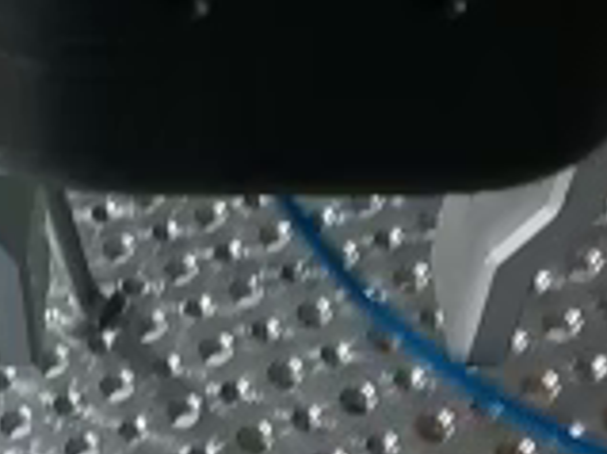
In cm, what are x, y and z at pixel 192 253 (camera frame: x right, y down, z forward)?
(-3.1, 0.8, 32.8)

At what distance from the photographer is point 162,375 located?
30.8 centimetres

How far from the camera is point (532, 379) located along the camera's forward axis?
0.303 metres

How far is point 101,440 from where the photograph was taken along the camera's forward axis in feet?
0.967

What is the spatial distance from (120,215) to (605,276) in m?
0.135

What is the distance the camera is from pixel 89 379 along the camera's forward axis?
305 millimetres

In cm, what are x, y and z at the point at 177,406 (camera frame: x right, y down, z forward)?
(-3.3, 4.7, 30.1)

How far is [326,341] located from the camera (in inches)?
12.20

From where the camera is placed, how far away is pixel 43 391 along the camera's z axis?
0.303 meters

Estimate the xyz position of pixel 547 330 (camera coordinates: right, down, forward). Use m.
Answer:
(0.063, 0.027, 0.312)

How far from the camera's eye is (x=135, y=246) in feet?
1.085

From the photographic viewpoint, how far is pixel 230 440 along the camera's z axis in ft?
0.963

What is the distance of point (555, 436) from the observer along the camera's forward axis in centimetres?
29.2
